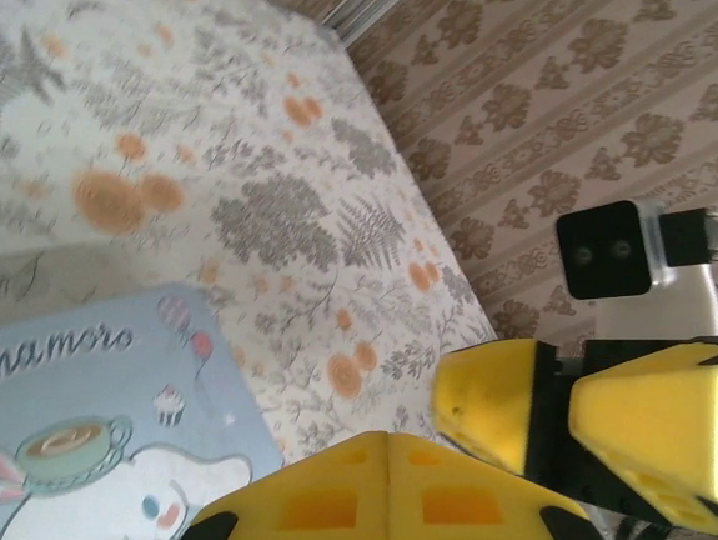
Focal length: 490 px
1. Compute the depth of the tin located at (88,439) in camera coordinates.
approximately 17.8 centimetres
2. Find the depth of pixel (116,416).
approximately 18.8 centimetres
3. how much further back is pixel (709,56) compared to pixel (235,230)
approximately 16.2 centimetres
